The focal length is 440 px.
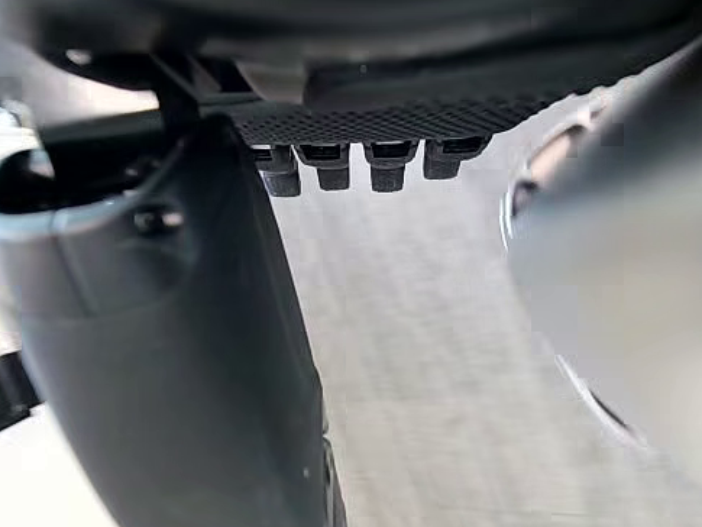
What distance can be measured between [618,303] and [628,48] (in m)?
0.13

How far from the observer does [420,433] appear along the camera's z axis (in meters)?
0.86

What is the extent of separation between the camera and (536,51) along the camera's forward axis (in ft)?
0.18

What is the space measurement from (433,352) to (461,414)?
0.412 feet

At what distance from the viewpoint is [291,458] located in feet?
0.21

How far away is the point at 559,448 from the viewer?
0.72 m

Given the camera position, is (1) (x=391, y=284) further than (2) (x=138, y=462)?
Yes

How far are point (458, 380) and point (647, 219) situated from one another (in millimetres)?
685

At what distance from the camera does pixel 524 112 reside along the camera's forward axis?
78mm

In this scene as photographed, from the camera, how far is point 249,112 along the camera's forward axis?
0.08 metres

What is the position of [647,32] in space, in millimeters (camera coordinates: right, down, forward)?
(37, -28, 53)

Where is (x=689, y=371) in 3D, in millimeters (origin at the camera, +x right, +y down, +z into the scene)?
(113, 36, 144)

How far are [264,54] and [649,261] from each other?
0.15 m

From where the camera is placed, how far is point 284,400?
2.49 inches

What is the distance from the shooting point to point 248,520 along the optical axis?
0.06 m

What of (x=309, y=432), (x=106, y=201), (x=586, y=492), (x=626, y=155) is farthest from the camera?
(x=586, y=492)

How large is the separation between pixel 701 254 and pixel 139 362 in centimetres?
15.1

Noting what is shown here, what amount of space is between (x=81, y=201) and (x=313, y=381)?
0.04 metres

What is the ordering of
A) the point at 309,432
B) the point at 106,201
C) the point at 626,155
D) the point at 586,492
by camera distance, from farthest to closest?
the point at 586,492 → the point at 626,155 → the point at 309,432 → the point at 106,201

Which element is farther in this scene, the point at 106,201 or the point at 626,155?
the point at 626,155

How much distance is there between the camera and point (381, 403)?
2.916 feet

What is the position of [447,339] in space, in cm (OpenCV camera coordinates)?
(17.3, 13.5, 77.4)

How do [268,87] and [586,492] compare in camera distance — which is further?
[586,492]
